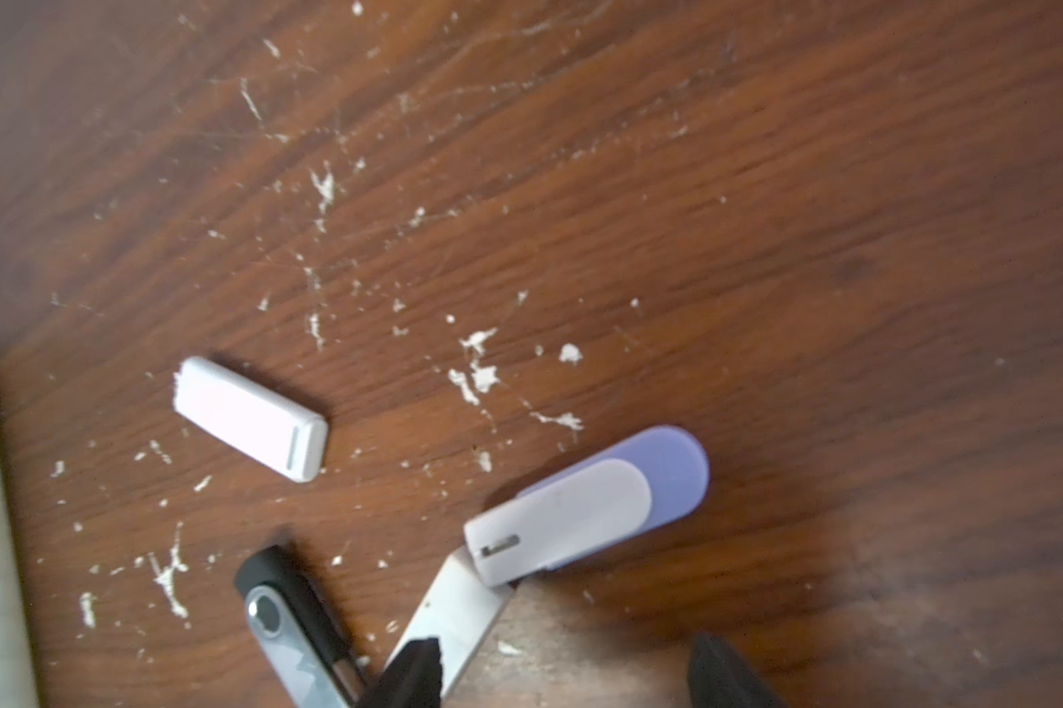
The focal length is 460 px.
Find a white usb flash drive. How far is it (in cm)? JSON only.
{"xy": [239, 412], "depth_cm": 14.9}
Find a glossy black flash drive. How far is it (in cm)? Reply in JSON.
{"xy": [293, 620], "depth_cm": 13.6}
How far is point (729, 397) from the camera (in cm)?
10.2
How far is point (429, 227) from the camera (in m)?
0.13
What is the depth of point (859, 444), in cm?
9.3
